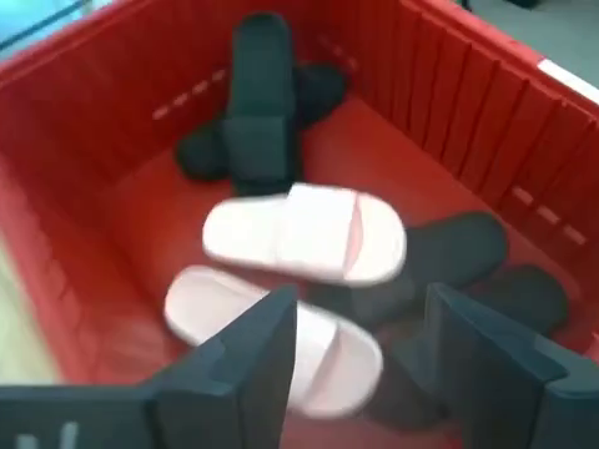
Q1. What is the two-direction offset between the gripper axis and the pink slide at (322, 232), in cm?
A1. 1.9 to the left / 9.6 down

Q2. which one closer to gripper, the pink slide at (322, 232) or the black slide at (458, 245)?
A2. pink slide

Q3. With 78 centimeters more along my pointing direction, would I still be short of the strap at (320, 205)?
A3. no

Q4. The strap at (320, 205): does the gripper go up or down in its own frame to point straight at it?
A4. down

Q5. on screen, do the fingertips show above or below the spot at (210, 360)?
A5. above

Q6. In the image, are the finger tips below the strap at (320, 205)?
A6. yes

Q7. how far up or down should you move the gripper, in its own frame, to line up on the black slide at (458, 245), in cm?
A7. 12.0 down

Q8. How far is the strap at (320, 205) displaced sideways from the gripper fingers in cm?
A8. 2.2 to the left

